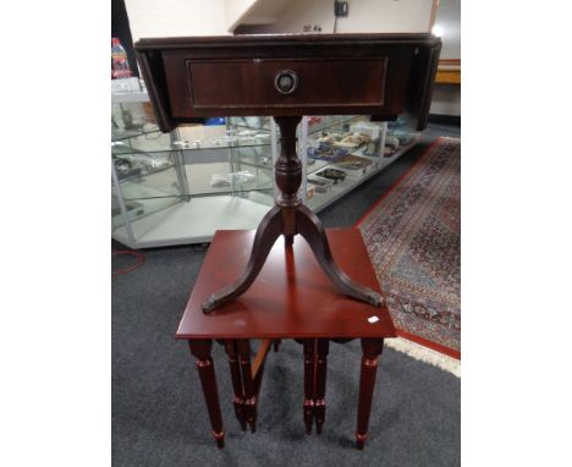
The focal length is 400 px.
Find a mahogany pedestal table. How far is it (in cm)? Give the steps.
Pixel: (287, 99)
Endpoints: (160, 124), (429, 97)
Size in the image = √((429 − 160)² + (124 − 97)²) = 270 px
True size ≈ 45.7 cm
Depth = focal length × true size / size in the image = 400 × 45.7 / 270 = 67.7 cm
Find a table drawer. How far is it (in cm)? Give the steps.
Pixel: (286, 82)
Endpoints: (188, 84), (384, 82)
Size in the image = √((384 − 188)² + (84 − 82)²) = 196 px
True size ≈ 32.9 cm
Depth = focal length × true size / size in the image = 400 × 32.9 / 196 = 67.1 cm
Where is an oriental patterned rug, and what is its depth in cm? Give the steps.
Pixel: (423, 248)
Endpoints: (423, 344), (425, 150)
Size in the image = √((425 − 423)² + (344 − 150)²) = 194 px
True size ≈ 94.1 cm
Depth = focal length × true size / size in the image = 400 × 94.1 / 194 = 194.0 cm
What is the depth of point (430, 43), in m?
0.66
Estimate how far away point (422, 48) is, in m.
0.67
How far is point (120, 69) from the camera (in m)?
1.67
